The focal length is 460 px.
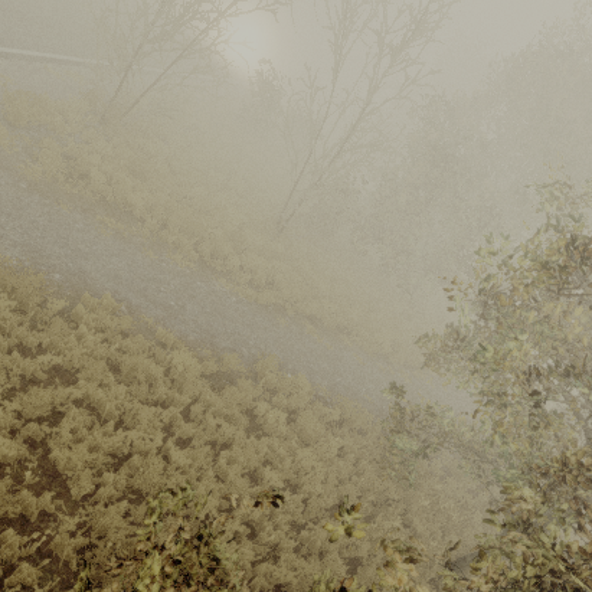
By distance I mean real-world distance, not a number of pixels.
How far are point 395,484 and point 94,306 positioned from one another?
8.16 meters

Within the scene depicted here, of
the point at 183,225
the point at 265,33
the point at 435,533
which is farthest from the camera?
the point at 265,33

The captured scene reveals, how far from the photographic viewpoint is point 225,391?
10.2 m

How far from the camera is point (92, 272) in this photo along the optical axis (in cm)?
1098

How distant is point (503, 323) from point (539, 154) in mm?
15435

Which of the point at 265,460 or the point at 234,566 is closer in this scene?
the point at 234,566

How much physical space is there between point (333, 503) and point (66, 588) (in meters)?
5.19

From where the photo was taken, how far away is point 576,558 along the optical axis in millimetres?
3858

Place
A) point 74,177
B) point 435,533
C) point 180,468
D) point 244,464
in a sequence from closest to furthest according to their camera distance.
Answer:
point 180,468
point 244,464
point 435,533
point 74,177

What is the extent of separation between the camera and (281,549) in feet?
26.4

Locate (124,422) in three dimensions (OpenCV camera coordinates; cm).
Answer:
(-301, 229, 839)

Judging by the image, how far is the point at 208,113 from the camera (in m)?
25.3

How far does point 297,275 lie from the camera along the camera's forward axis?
1627 cm

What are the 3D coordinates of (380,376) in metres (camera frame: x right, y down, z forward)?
(3.08, 2.92, 16.06)

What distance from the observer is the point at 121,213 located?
44.5 feet

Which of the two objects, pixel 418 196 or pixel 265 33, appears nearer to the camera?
pixel 418 196

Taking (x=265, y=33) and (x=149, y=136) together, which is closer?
(x=149, y=136)

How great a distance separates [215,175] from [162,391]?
11420 millimetres

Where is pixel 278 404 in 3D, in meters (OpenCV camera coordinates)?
(-0.39, 2.70, 11.30)

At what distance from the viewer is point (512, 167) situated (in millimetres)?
21941

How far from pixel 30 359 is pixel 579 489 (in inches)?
363
